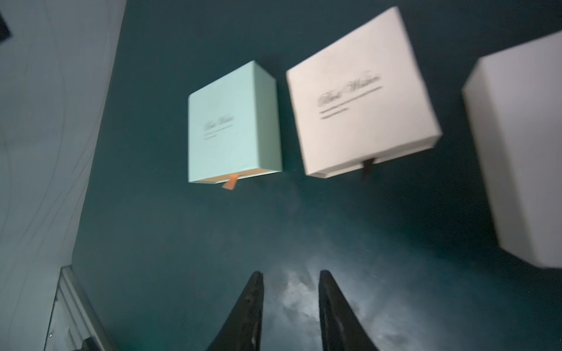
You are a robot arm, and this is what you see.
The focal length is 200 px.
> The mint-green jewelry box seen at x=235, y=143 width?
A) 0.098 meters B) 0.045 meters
A
